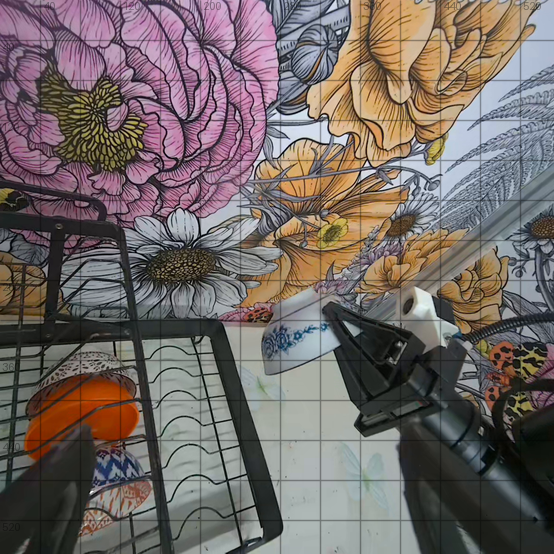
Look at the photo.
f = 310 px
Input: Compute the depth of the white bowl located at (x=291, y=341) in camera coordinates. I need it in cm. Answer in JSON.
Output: {"value_cm": 28.8}
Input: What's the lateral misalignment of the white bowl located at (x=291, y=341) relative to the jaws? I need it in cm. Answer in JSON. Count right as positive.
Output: {"right_cm": 4.2}
